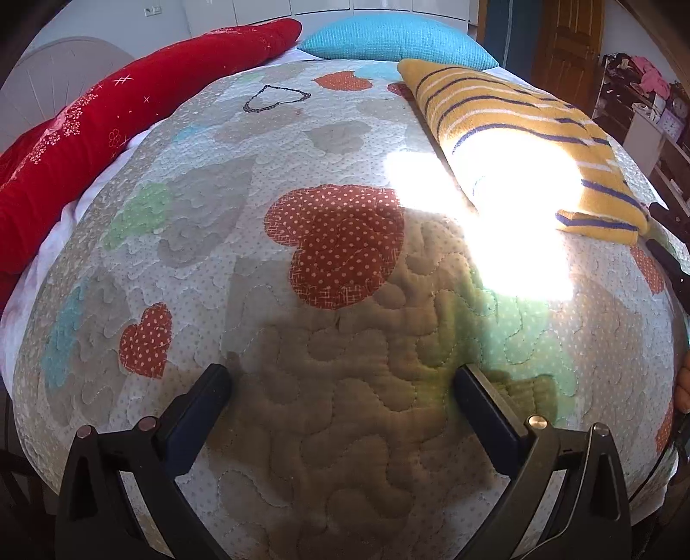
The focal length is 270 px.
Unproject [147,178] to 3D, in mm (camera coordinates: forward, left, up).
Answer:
(218, 217, 123)

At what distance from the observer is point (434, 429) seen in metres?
0.090

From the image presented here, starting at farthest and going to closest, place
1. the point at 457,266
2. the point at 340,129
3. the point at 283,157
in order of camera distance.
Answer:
1. the point at 340,129
2. the point at 283,157
3. the point at 457,266

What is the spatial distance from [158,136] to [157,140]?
0.017 meters

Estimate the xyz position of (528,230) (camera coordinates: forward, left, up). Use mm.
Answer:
(138, -120, 38)

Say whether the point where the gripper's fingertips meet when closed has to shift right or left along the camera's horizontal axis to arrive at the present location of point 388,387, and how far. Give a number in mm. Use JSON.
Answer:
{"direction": "right", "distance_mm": 19}

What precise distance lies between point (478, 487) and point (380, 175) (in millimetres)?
192

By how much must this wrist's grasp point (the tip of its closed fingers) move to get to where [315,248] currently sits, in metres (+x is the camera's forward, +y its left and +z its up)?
(0.011, 0.014, 0.057)

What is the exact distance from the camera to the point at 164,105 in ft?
1.141

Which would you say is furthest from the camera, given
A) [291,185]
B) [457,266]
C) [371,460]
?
[291,185]

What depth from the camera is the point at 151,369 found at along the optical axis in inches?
4.19

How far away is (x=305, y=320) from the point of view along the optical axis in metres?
0.120

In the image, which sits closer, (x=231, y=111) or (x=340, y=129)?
(x=340, y=129)

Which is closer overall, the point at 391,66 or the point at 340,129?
the point at 340,129

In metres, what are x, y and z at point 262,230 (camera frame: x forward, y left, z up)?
(0.154, 0.048, 0.036)

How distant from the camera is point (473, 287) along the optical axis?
0.120 m

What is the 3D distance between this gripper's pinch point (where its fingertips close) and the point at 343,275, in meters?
0.042

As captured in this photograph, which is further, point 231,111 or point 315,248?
point 231,111

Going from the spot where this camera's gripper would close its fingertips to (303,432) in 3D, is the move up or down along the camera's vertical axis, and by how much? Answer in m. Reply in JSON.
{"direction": "down", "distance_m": 0.022}

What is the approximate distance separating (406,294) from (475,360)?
0.045m

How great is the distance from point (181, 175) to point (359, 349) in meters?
0.237

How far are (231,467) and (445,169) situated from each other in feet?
0.742

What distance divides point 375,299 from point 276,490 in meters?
0.095

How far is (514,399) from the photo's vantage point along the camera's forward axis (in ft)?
0.293

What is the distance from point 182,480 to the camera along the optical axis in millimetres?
79

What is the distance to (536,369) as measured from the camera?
3.71 inches

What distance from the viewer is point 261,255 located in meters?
0.144
